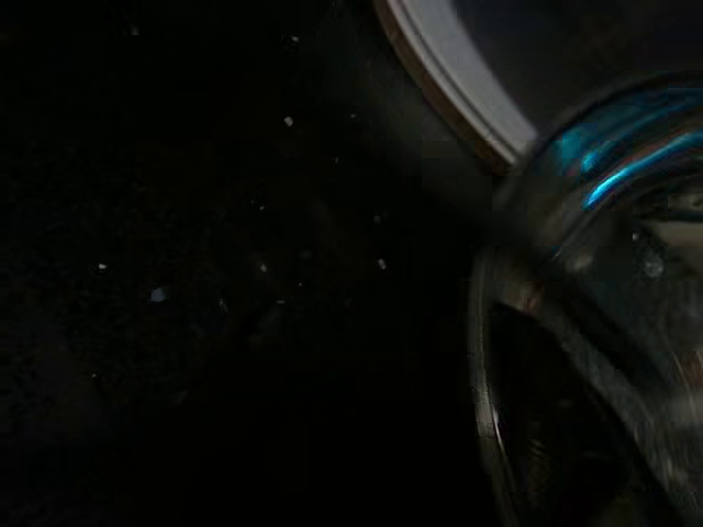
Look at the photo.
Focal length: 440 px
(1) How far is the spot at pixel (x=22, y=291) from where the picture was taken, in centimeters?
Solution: 10.9 cm
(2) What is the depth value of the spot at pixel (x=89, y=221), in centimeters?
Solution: 12.3 cm
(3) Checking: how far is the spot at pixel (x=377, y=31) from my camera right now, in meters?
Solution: 0.232 m
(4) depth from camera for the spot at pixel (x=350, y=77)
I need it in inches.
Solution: 8.1 in
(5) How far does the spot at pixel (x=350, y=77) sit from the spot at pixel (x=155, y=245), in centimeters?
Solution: 12.7 cm
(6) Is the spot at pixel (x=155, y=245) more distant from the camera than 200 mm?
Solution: No
